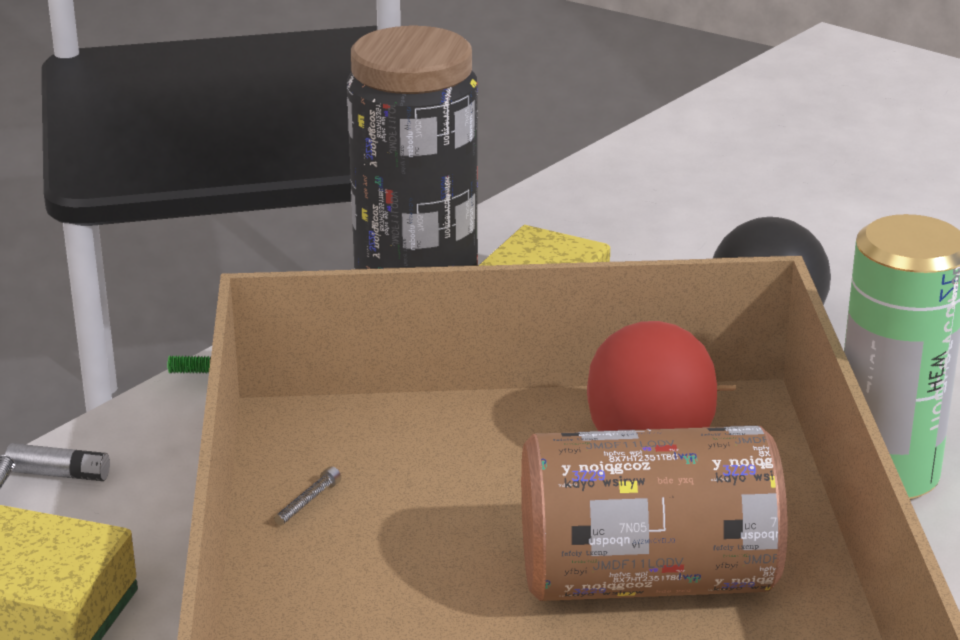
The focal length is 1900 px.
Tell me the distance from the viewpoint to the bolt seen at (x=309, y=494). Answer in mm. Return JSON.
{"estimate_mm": 916}

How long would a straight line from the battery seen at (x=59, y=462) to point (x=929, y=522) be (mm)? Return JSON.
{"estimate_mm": 424}

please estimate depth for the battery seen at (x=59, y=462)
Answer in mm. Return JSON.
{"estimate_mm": 936}

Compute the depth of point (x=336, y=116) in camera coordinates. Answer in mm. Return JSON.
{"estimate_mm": 2055}

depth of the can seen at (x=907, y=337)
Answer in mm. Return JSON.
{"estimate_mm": 875}

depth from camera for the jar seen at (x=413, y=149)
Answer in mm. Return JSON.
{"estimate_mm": 1036}

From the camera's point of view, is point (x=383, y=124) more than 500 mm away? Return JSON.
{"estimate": true}

